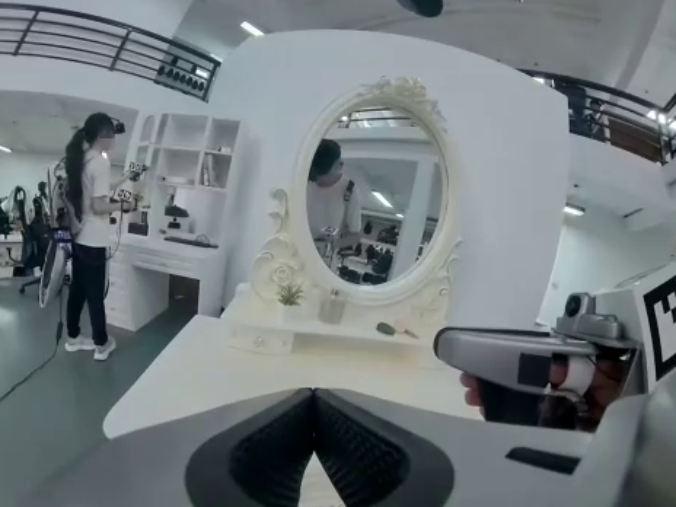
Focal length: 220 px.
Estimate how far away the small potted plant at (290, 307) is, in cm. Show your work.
Real span ≈ 9.1 cm
Opposite edges: (290, 283), (290, 321)
Apparent span = 321 − 283 = 38 px
Distance = focal length × real span / apparent span = 220 × 9.1 / 38 = 52.7 cm
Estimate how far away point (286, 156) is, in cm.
157.6
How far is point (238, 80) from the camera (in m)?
2.035
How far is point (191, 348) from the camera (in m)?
0.473
